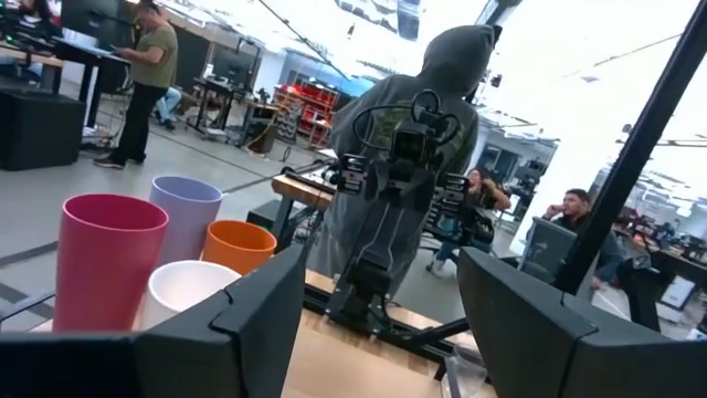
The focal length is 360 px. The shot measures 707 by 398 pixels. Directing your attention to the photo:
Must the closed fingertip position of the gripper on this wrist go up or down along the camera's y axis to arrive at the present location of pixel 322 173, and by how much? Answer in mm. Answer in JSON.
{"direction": "up", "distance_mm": 215}

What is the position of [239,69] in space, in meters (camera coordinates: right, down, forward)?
(-1.692, -1.929, 5.169)

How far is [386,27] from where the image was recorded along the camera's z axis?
4.972m

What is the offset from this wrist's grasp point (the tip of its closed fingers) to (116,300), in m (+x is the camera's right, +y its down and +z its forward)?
(-0.212, 0.064, 0.189)

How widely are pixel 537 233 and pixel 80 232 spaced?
227.5cm

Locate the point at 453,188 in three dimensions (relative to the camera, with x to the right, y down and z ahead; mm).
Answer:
(141, -19, 515)

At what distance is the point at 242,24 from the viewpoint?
16.705ft

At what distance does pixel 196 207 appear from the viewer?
0.387 metres

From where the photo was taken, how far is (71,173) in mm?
3063

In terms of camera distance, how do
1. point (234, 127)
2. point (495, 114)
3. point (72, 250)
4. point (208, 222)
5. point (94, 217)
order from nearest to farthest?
1. point (72, 250)
2. point (94, 217)
3. point (208, 222)
4. point (495, 114)
5. point (234, 127)

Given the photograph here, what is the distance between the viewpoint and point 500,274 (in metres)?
0.085

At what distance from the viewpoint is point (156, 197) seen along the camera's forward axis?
0.379m

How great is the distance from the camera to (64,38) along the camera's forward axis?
133.04 inches

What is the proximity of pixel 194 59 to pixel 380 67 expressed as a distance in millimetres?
2668

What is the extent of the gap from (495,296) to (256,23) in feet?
19.108

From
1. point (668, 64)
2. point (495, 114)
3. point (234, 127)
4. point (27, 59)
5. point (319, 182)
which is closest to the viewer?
point (668, 64)

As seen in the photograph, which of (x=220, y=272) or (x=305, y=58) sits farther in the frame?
(x=305, y=58)

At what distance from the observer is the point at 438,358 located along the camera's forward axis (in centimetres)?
75.2

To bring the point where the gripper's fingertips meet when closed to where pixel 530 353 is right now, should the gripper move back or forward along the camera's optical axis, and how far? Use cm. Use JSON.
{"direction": "back", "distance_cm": 3.8}

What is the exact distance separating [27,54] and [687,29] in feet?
13.721

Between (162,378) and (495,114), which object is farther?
(495,114)

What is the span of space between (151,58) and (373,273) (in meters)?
3.320

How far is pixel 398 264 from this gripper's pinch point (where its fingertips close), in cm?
71.0

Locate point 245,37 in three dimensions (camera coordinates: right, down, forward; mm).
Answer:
(-1573, -2360, 5089)

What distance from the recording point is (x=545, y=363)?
0.220 ft

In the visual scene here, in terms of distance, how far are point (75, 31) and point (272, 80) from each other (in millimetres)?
2414

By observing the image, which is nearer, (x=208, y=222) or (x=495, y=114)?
(x=208, y=222)
